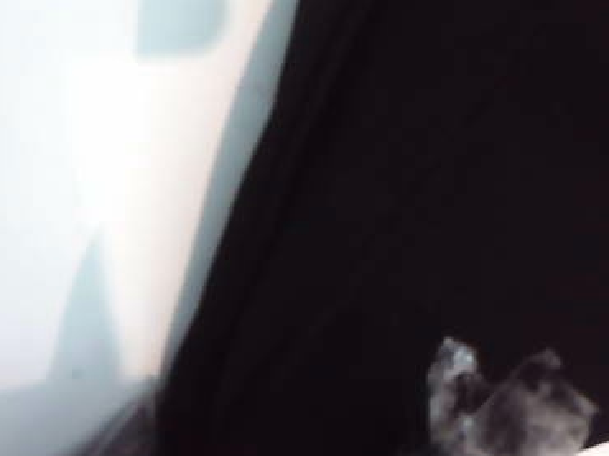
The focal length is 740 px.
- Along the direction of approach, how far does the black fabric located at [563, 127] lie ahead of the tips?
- 0.056 m
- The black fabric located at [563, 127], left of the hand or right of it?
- right
